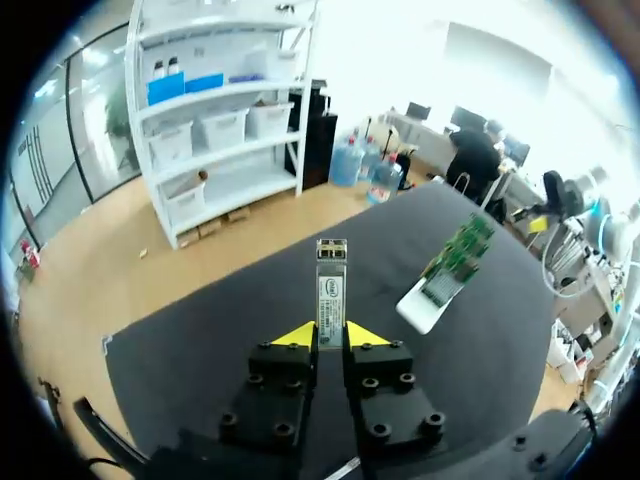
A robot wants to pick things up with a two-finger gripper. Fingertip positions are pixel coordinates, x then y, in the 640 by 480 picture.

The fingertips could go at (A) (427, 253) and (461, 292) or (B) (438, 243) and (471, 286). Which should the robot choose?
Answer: B

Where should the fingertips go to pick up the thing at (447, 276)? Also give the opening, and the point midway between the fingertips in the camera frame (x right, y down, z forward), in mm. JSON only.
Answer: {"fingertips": [[437, 247], [470, 283]], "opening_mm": 78, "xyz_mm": [189, 32, 278]}

